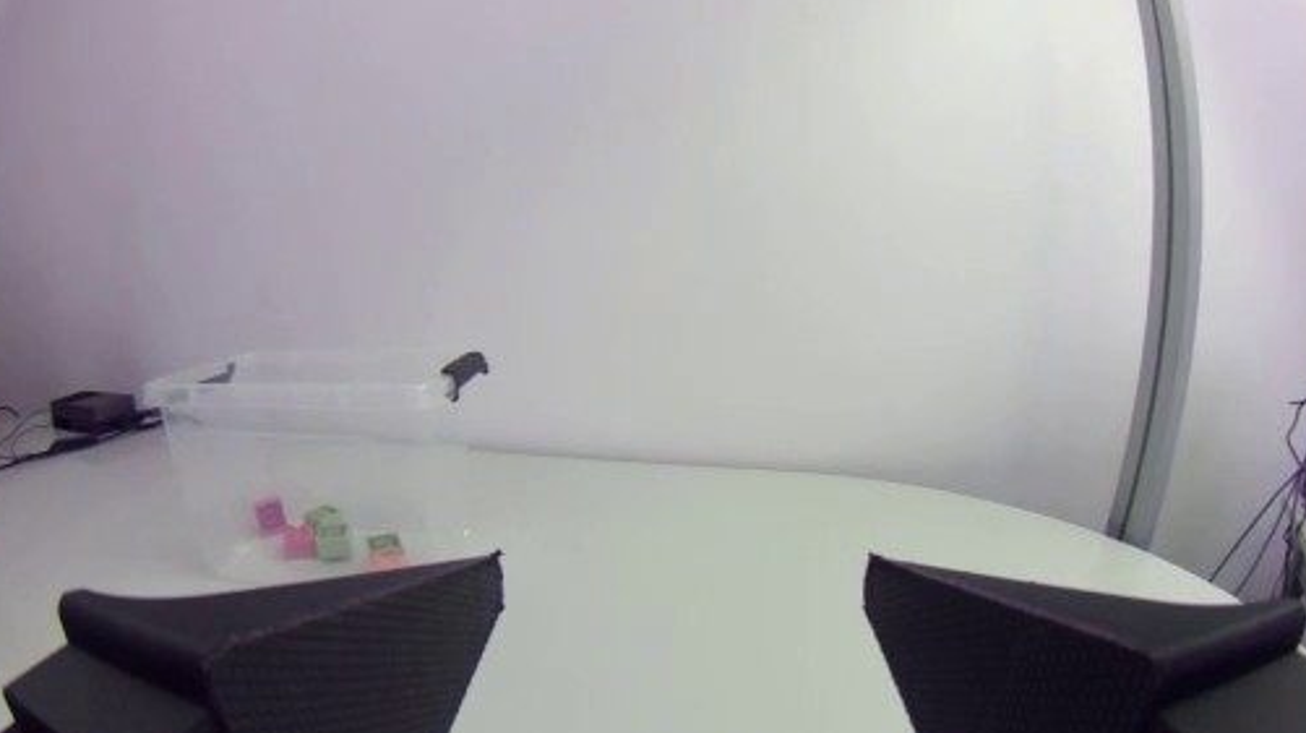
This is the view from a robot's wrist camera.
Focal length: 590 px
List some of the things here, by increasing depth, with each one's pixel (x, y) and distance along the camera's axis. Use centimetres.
1. clear plastic bin: [256, 442], 36.1 cm
2. pink cube: [269, 515], 38.3 cm
3. pink cube: [298, 541], 39.3 cm
4. green cube: [332, 536], 39.5 cm

